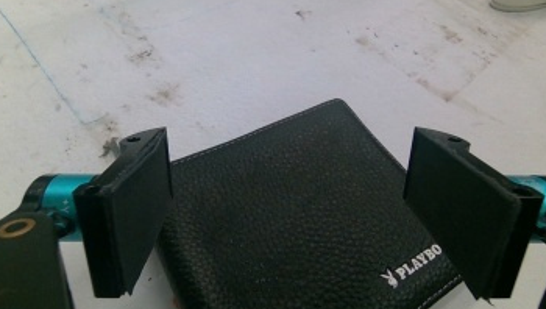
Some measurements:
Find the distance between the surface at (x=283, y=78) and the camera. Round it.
21 cm

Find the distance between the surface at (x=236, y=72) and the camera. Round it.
21 cm

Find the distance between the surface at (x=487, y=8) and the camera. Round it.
29 cm

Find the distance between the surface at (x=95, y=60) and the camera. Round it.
20 cm

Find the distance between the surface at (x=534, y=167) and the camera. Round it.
19 cm

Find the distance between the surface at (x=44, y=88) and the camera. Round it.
18 cm

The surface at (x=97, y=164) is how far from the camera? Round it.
16 cm

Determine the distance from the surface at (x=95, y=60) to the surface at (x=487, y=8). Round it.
31 cm

